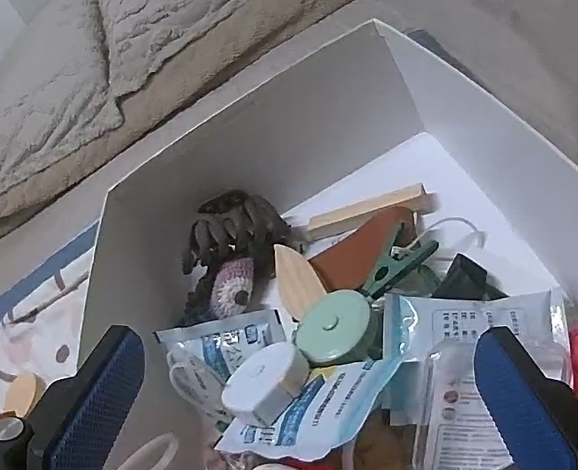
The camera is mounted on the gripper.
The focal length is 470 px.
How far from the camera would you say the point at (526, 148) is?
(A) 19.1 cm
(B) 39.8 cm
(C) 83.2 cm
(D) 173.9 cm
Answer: (A) 19.1 cm
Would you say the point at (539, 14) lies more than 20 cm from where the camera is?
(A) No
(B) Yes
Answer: (B) Yes
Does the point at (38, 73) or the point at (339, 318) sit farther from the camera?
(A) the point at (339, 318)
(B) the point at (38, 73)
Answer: (B) the point at (38, 73)
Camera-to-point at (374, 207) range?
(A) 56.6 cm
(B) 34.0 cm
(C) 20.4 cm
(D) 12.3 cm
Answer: (B) 34.0 cm
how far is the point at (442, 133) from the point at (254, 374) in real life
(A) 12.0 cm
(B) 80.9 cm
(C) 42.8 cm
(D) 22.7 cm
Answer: (D) 22.7 cm
